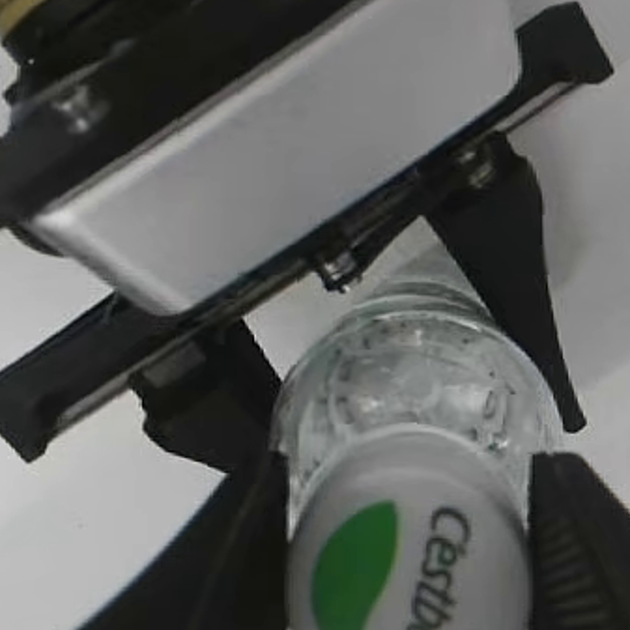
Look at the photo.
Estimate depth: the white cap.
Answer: 10.4 cm.
